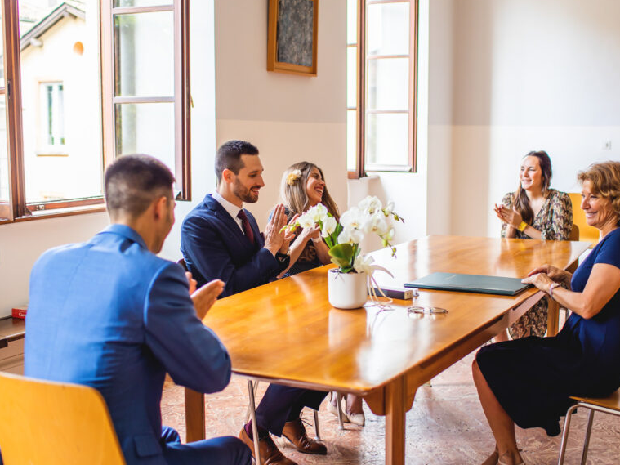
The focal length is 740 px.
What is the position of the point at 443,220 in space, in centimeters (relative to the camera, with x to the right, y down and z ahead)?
(130, -12, 715)

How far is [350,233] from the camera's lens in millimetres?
2372

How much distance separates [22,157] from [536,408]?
2.56 metres

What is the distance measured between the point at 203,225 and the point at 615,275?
1.55 m

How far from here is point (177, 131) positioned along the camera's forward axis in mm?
3975

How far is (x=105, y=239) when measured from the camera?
1.57 metres

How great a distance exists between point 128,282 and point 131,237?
13 cm

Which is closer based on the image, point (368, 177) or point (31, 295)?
point (31, 295)

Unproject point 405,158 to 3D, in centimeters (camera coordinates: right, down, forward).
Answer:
(89, -69, 678)

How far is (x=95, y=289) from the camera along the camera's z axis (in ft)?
4.97

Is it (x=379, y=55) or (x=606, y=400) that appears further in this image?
(x=379, y=55)

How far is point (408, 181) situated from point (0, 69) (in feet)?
13.0

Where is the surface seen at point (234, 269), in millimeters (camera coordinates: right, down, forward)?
(-307, 149, 3002)

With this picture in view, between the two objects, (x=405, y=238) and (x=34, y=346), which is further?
(x=405, y=238)

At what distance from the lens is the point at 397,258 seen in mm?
3503

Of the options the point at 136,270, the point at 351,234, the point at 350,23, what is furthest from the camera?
the point at 350,23

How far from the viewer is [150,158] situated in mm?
1670

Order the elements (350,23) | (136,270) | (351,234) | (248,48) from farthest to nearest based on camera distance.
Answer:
(350,23) → (248,48) → (351,234) → (136,270)

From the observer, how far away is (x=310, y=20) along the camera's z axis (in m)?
4.90

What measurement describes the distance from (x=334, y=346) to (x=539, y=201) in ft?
8.45

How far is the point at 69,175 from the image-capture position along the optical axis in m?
4.54

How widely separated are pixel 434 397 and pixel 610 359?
1364 millimetres

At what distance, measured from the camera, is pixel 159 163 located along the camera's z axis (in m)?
1.68
